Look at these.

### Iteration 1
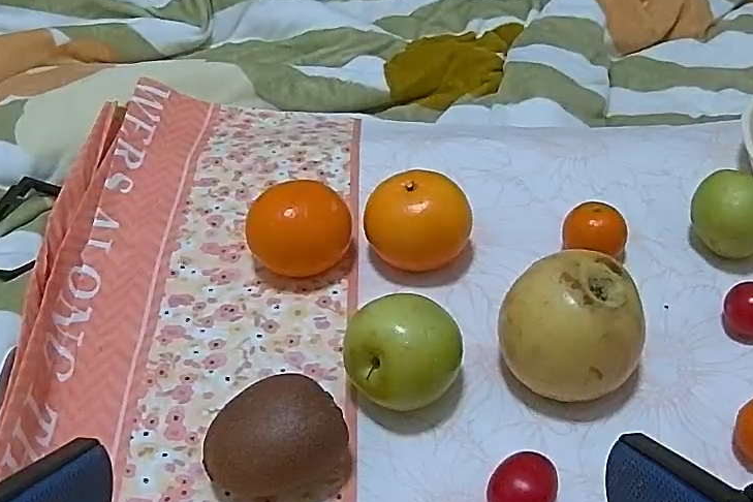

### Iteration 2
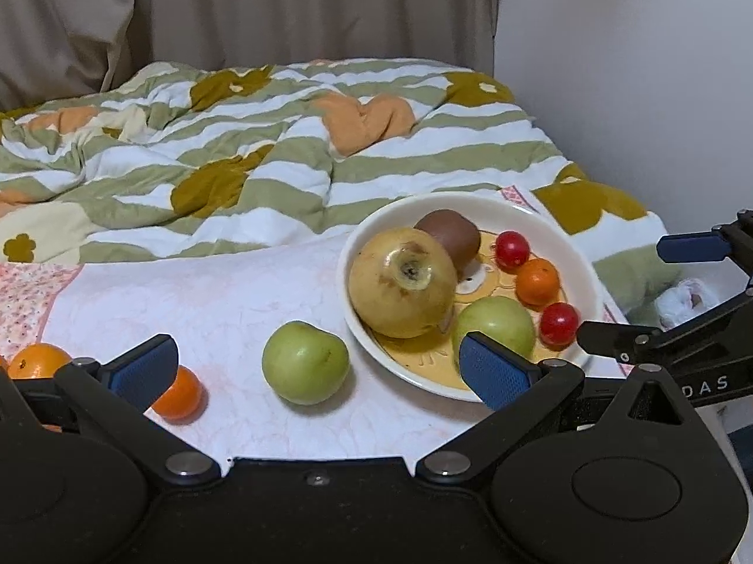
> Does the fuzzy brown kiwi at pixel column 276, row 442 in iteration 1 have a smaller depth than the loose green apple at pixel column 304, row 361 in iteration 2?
no
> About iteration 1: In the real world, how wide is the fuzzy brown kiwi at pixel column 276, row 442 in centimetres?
about 6.3 centimeters
